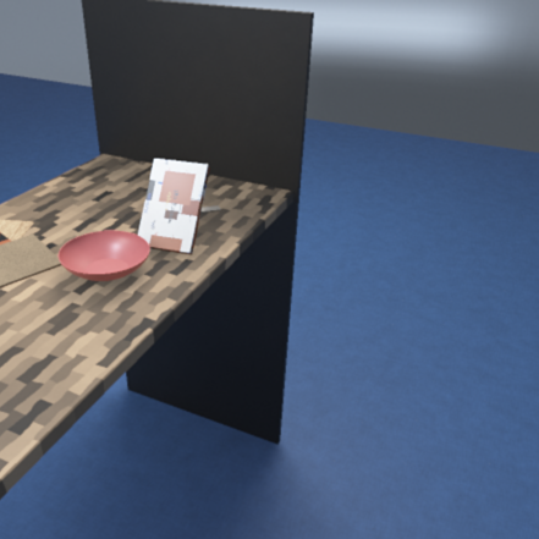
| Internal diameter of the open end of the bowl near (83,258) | 16.7 cm |
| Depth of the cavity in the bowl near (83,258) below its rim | 4.1 cm |
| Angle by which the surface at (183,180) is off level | 49° |
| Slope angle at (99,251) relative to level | 35° |
